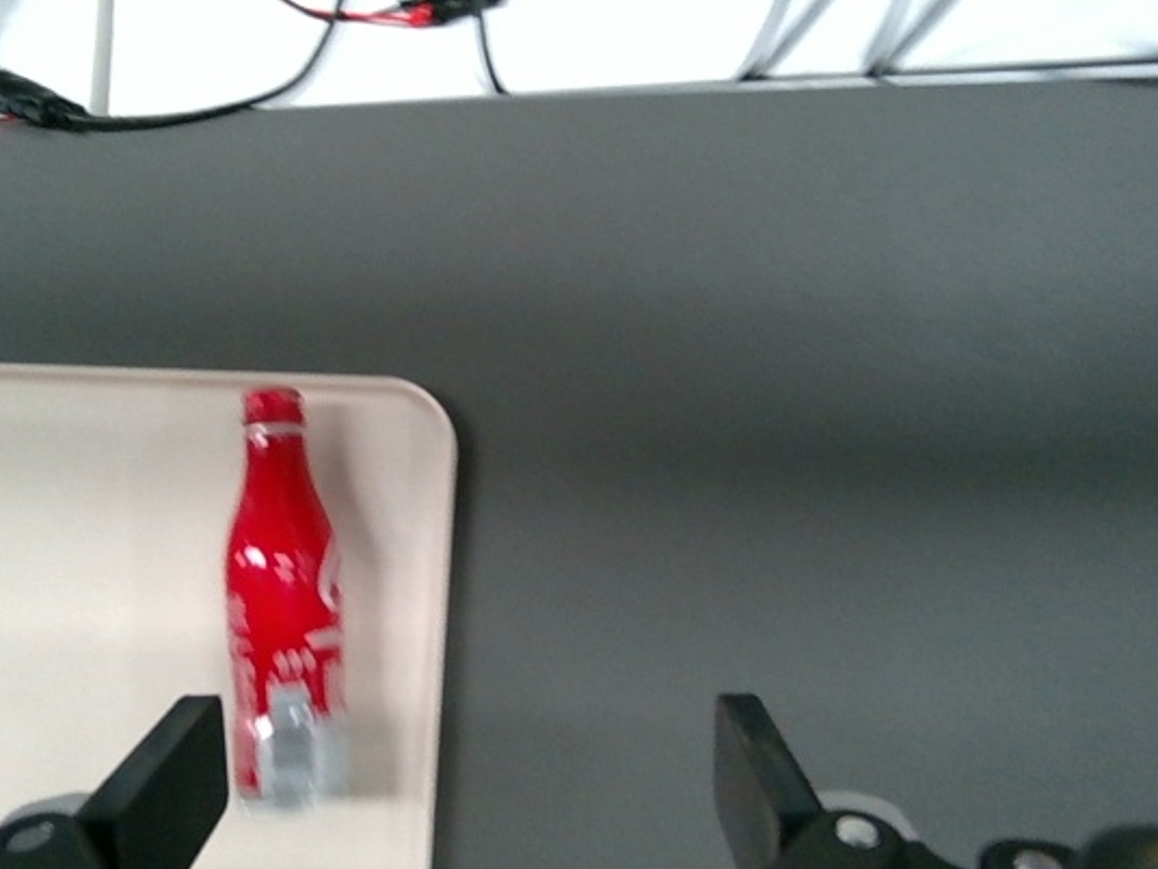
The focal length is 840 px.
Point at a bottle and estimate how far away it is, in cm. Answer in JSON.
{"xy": [279, 563], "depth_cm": 37.7}
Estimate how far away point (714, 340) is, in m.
0.408
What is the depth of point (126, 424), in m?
0.436
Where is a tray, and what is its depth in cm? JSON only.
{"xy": [35, 595], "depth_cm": 43.0}
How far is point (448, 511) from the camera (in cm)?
40.8
